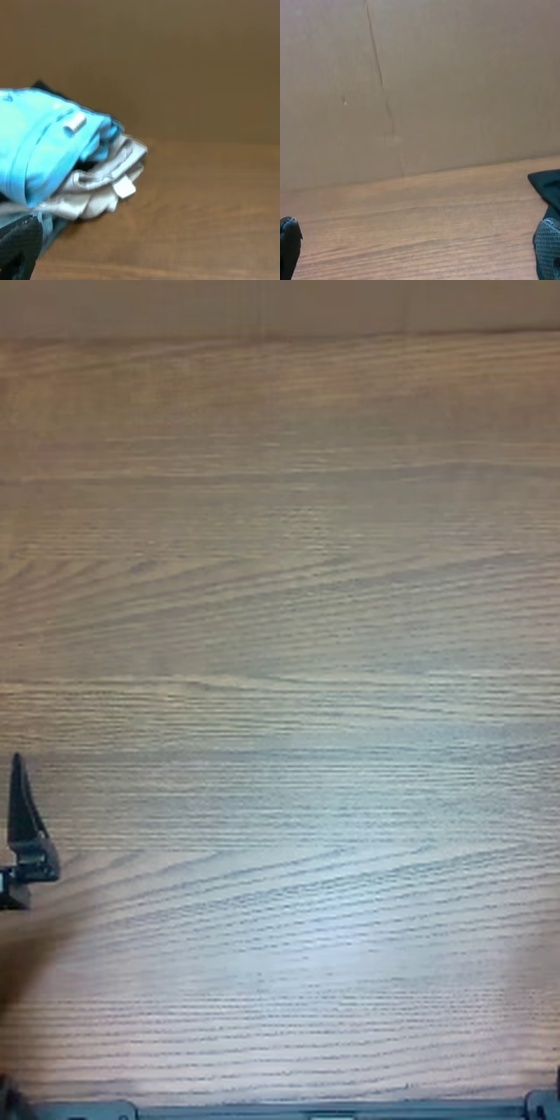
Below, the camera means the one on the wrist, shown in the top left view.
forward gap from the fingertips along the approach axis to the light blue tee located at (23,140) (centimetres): 21.6
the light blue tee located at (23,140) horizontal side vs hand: left
